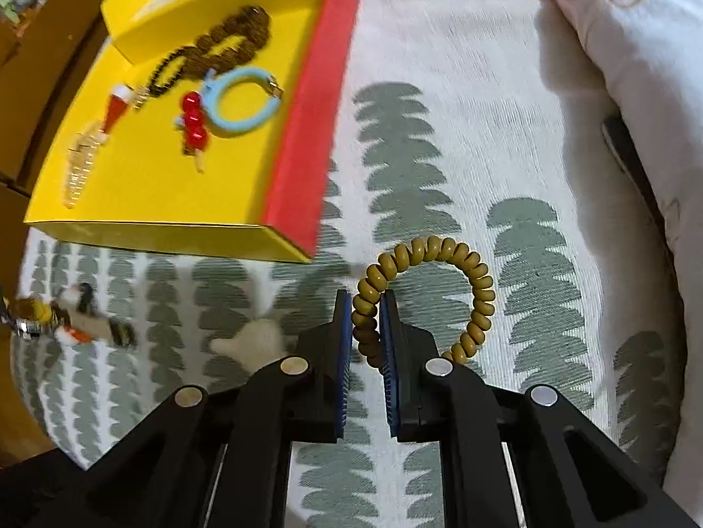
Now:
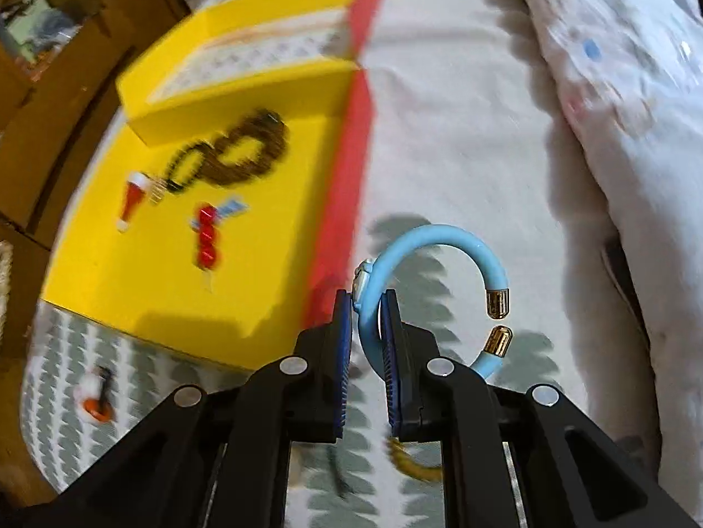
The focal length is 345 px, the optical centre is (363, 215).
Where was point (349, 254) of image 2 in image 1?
[334, 119]
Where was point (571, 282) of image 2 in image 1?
[571, 153]
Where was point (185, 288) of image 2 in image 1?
[164, 179]
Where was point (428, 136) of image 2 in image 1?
[414, 16]
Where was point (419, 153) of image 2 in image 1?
[405, 31]
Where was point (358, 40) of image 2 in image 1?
out of view
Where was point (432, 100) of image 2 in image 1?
out of view
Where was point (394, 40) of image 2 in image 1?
out of view
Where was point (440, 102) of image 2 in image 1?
out of view
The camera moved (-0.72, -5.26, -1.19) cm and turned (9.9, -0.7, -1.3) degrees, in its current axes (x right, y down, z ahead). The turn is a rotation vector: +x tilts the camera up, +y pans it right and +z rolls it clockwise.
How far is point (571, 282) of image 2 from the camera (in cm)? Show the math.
Same point in image 1: (571, 153)
Lens distortion: too large to triangulate
Depth by eye ≈ 21.2 cm
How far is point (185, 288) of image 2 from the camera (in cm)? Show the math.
Same point in image 1: (164, 179)
Lens distortion: too large to triangulate
Depth by eye ≈ 26.5 cm
